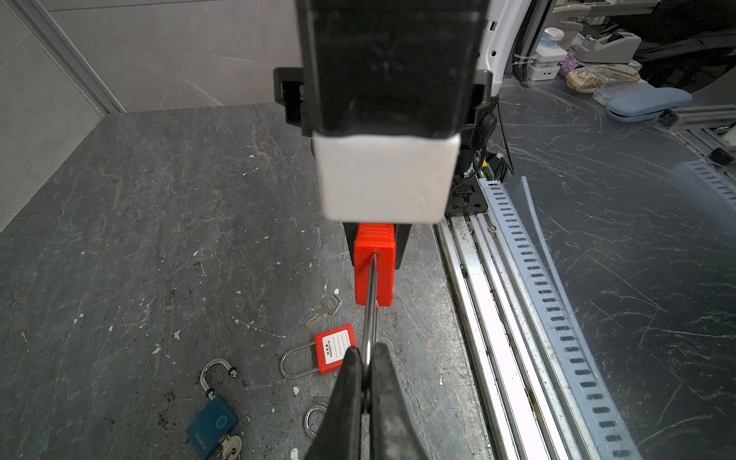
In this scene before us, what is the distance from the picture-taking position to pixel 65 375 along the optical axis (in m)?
0.300

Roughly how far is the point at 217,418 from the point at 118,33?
74.4 cm

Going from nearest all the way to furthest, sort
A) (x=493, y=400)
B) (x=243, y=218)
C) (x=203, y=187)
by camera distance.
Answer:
(x=493, y=400) < (x=243, y=218) < (x=203, y=187)

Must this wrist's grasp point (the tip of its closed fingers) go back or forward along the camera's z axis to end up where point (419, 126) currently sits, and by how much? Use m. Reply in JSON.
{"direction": "back", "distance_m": 0.044}

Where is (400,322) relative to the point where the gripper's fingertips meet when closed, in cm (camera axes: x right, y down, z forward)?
(4.3, 7.2, 22.9)

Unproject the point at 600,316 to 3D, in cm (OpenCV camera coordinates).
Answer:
(28.8, 11.3, 31.8)

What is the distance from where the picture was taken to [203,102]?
677mm

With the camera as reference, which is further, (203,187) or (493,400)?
(203,187)

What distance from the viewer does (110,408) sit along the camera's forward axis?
0.921 feet

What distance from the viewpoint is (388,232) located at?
0.434ft

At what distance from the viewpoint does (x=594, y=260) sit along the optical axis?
36.1 cm

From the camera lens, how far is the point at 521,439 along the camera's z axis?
25.7 centimetres

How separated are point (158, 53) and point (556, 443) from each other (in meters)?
0.933

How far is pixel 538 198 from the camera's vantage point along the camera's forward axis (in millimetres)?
427

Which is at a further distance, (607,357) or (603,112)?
(603,112)

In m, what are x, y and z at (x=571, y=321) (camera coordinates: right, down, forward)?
(0.250, 0.119, 0.316)

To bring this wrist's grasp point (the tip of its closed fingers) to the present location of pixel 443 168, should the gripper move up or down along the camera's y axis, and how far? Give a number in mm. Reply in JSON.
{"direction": "up", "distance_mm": 61}

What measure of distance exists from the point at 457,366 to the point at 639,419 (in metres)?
0.177

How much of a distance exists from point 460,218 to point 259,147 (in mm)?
413

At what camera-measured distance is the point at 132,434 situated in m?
0.267

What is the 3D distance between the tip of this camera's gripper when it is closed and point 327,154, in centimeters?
7.5

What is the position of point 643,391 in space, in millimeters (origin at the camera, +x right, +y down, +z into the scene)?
(293, 172, 274)

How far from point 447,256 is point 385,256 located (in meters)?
0.278

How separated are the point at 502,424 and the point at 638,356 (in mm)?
178

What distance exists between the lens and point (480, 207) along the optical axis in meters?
0.416

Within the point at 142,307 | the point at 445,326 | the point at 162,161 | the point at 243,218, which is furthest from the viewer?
the point at 162,161
